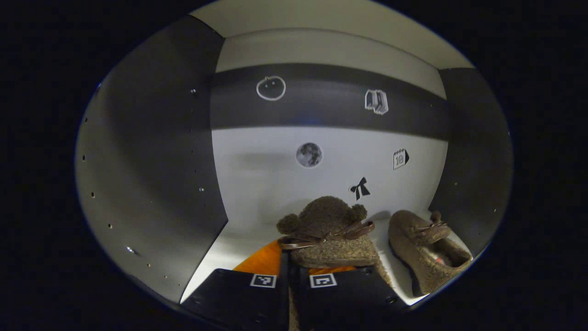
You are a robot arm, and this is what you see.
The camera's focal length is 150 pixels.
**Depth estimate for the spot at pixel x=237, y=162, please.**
The camera is 0.226 metres from the spot at pixel x=237, y=162.

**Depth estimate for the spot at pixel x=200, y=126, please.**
The camera is 0.178 metres from the spot at pixel x=200, y=126.

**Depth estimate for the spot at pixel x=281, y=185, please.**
The camera is 0.236 metres from the spot at pixel x=281, y=185.

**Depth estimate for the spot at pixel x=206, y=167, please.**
The camera is 0.204 metres from the spot at pixel x=206, y=167.

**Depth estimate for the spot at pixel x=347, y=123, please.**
The camera is 0.199 metres from the spot at pixel x=347, y=123.

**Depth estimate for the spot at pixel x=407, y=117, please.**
The camera is 0.187 metres from the spot at pixel x=407, y=117.

